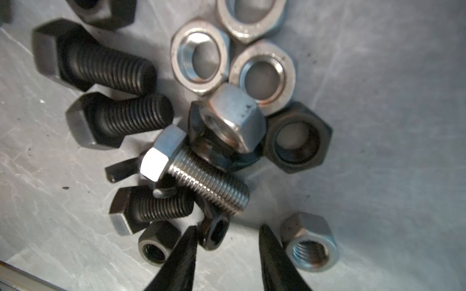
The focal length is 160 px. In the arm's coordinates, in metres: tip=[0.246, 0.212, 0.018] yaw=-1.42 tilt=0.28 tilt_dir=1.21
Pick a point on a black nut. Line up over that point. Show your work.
Black nut: pixel (205, 239)
Spot straight below the gripper: (226, 234)
Offset right in the image ≈ -0.007 m
Offset up in the image ≈ 0.007 m, ignoring height (the point only appears below the landing spot because of the viewpoint)
Image right, in the arm's axes = (cos(yaw), sin(yaw)) = (cos(-1.42), sin(-1.42)) = (0.150, -0.989)
Image up, in the arm's axes = (-sin(yaw), cos(yaw)) = (0.989, 0.150)
Move = offset right × image right + offset up × image up = -0.007 × (0.150, -0.989) + 0.007 × (0.989, 0.150) = (0.006, 0.008) m
Goal = tip + move = (0.246, 0.212) + (0.006, 0.008) = (0.252, 0.220) m
Distance to move = √(0.006² + 0.008²) = 0.010 m
Lined up to begin with (within 0.02 m)? 0.010 < 0.02, so yes
